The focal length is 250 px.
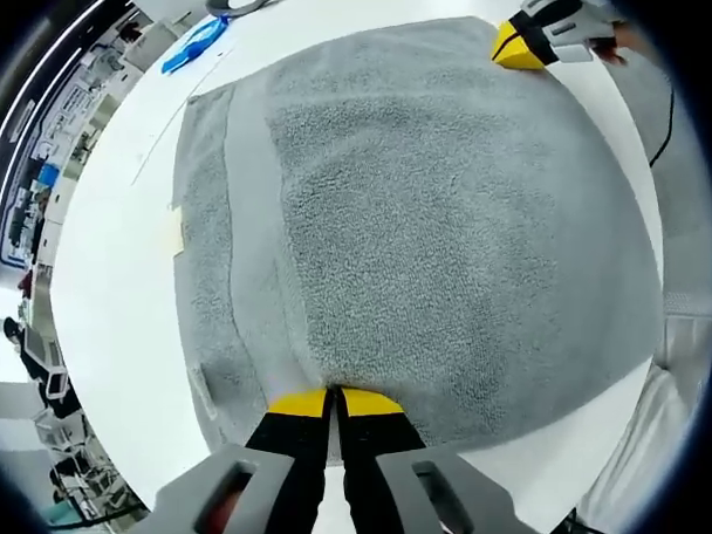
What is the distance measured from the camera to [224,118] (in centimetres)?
17.1

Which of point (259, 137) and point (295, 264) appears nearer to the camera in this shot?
point (295, 264)

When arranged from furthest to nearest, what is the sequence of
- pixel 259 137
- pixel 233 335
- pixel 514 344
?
pixel 259 137, pixel 233 335, pixel 514 344

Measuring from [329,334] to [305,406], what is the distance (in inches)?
1.55

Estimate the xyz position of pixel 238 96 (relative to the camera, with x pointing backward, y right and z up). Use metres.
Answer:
(-0.175, -0.109, 0.163)

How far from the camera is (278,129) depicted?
0.490ft

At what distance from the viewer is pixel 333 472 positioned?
4.15 inches

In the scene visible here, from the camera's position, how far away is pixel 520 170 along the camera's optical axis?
4.52 inches

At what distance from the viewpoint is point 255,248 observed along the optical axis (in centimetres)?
13.5

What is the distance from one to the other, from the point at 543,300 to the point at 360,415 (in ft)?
0.355

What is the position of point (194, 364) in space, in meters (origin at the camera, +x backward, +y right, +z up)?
(-0.129, -0.106, -0.064)

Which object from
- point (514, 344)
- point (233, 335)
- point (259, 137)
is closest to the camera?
point (514, 344)

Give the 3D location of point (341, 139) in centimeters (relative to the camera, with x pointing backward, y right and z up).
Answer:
(-13.6, -0.8, 7.7)

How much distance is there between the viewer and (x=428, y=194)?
0.121 m

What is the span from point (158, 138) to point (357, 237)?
31.1 cm

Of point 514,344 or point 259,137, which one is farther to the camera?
point 259,137

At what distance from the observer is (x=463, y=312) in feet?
0.359

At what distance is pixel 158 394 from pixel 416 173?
25.8 cm

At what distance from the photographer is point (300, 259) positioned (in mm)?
127

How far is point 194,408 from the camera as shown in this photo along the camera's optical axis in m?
0.128

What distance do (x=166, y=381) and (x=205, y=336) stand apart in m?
0.076

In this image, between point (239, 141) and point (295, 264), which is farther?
point (239, 141)

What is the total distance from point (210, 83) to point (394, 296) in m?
0.339
